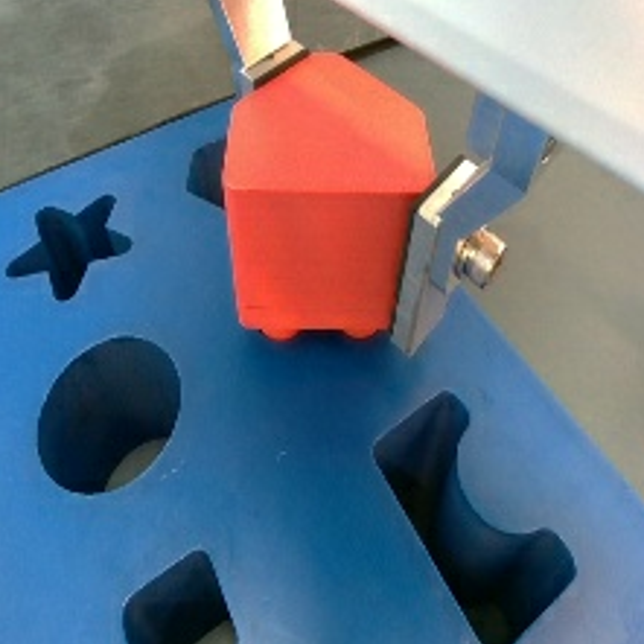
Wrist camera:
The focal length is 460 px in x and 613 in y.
For this image, determine the depth of the spot at 491,560. Give it in m. -> 0.130
What distance separates the spot at 7,610 from the camera in m? -> 0.108
Can you tell how far the spot at 214,456 is from the camera in m? -> 0.129
Judging from the image, how far is the spot at 491,560 from the spot at 421,39 in m? -> 0.107
